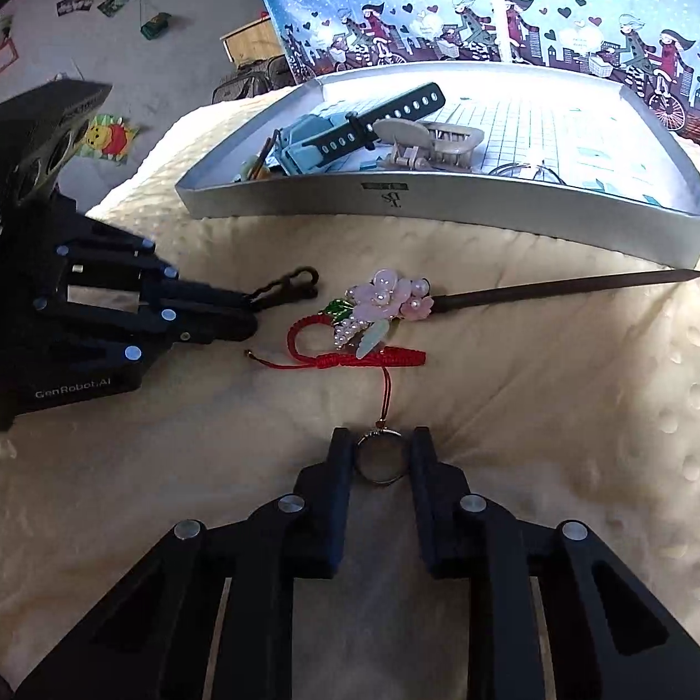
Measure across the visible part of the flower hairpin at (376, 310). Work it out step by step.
Real size ~ 4.4 cm
Edge pixels: (334, 337), (425, 279)
Apparent size = sqrt((425 - 334)**2 + (337 - 279)**2) = 108 px
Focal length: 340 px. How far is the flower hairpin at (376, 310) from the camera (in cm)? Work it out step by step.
Depth = focal length * real size / apparent size = 340 * 4.4 / 108 = 13.9 cm
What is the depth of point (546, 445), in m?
0.10
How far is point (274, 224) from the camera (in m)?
0.19
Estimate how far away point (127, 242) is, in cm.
13.7
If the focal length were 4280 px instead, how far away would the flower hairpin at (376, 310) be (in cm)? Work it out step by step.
Depth = focal length * real size / apparent size = 4280 * 4.4 / 108 = 174.4 cm
